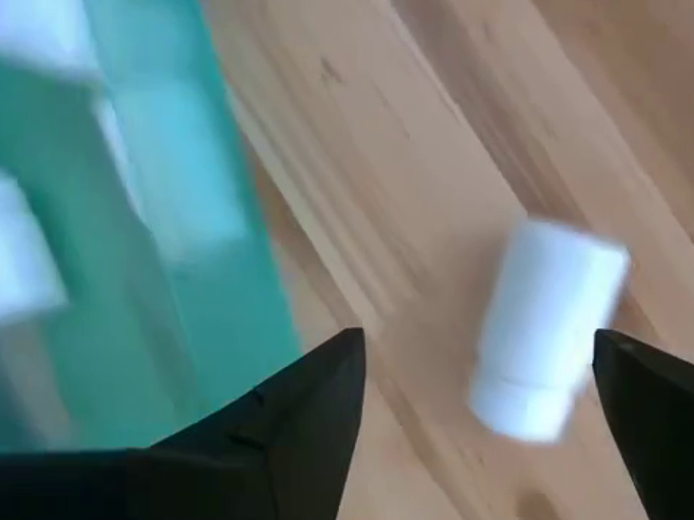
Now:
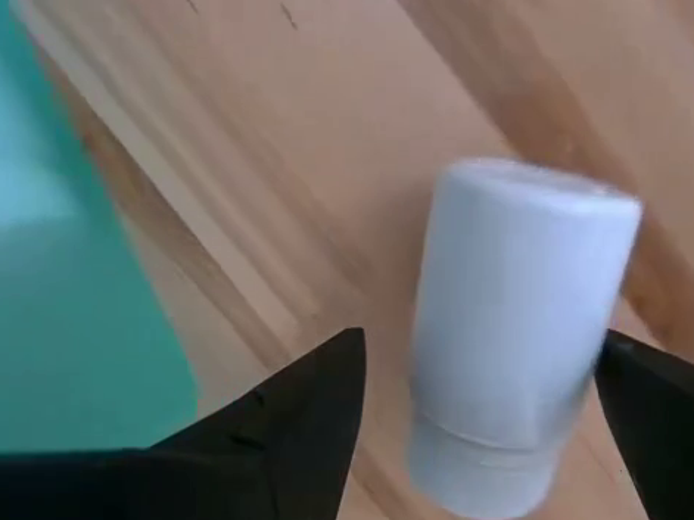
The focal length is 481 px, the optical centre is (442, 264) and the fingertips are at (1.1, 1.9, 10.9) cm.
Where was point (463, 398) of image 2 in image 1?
[514, 355]
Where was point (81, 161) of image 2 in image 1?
[252, 199]
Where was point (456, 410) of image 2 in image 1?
[507, 363]
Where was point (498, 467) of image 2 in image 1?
[529, 398]
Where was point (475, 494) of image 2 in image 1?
[510, 414]
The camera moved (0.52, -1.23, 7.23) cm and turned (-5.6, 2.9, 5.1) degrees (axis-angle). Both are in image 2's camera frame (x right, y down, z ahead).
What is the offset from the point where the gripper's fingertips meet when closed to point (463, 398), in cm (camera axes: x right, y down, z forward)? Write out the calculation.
Match in image 1: (514, 355)
Lens distortion: small
Corrected for the turn = (514, 355) rotated by (5.6, -2.9, -5.1) degrees = (494, 301)
Disparity in y = 301 − 398 = -97 px
Pixels from centre = 301 − 264 = 37 px
Depth = (focal length × move down − pixels from centre × move ahead) / disparity = (481 × (-1.23) − 37 × 7.23) / (-97) = (-591.63 − 267.51) / (-97) = -859.14 / (-97) = 8.9 cm
Right of the camera = (x − centre x) × depth / focal length = (463 − 442) × 8.9 / 481 = 0.4 cm
Down from the camera = (y − centre y) × depth / focal length = (398 − 264) × 8.9 / 481 = 2.5 cm
From the fingertips = (right, down, depth) − fingertips = (0.4, 2.5, 8.9) − (1.1, 1.9, 10.9) = (-0.7, 0.6, -2.0) cm
Is that point where the fingertips would close? yes
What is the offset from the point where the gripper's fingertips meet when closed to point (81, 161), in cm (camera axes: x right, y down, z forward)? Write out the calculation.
Match in image 1: (252, 199)
Lens distortion: small
Corrected for the turn = (252, 199) rotated by (5.6, -2.9, -5.1) degrees = (212, 167)
Disparity in x = 212 − 81 = 131 px
Pixels from centre = 212 − 442 = -230 px
Depth = (focal length × move right − pixels from centre × move ahead) / disparity = (481 × 0.52 − (-230) × 7.23) / 131 = (250.12 − (-1662.9)) / 131 = 1913.02 / 131 = 14.6 cm
Right of the camera ≈ -11.1 cm
Down from the camera ≈ -3.2 cm
From the fingertips = (right, down, depth) − fingertips = (-11.1, -3.2, 14.6) − (1.1, 1.9, 10.9) = (-12.2, -5.1, 3.7) cm
Is that point where the fingertips would close? no
